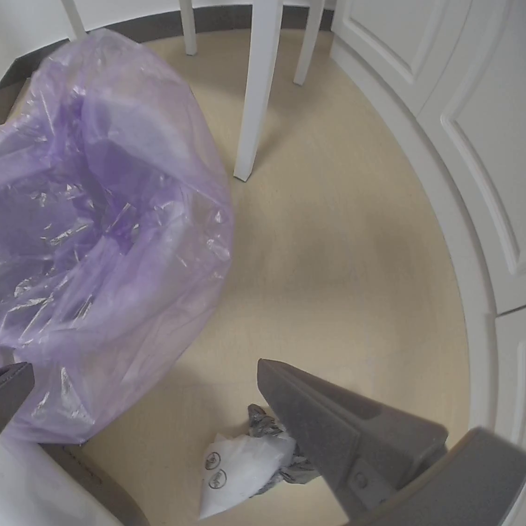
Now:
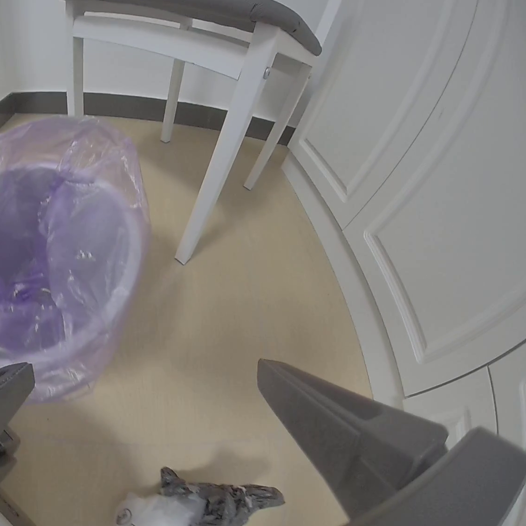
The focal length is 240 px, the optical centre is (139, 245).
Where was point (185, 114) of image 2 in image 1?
[206, 19]
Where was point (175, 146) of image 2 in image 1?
[205, 56]
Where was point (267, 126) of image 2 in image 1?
[302, 12]
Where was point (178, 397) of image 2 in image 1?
[261, 328]
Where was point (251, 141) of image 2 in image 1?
[290, 33]
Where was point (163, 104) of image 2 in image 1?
[177, 15]
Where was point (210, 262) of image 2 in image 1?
[274, 172]
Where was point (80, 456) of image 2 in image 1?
[166, 402]
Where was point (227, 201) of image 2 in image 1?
[279, 102]
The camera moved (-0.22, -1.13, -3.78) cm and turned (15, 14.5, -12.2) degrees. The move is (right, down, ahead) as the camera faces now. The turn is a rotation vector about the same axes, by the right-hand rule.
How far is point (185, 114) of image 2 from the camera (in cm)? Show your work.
In image 1: (206, 19)
Lens distortion: too large to triangulate
Estimated depth ≈ 84.7 cm
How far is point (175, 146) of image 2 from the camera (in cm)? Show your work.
In image 1: (205, 56)
Lens distortion: too large to triangulate
Estimated depth ≈ 78.8 cm
